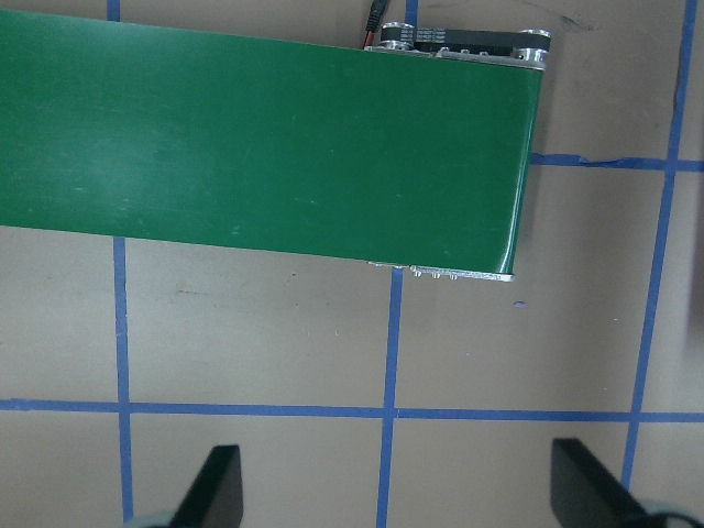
Relative to the camera, pixel (x=188, y=183) sits at a depth of 37.1 centimetres.
The z-distance from the camera to pixel (x=61, y=175) is 36.7 centimetres.
The depth of pixel (x=37, y=416) is 46.6 centimetres.
The depth of pixel (x=349, y=79) is 36.3 centimetres.
In this image, the depth of pixel (x=300, y=241) is roughly 37.8 centimetres.
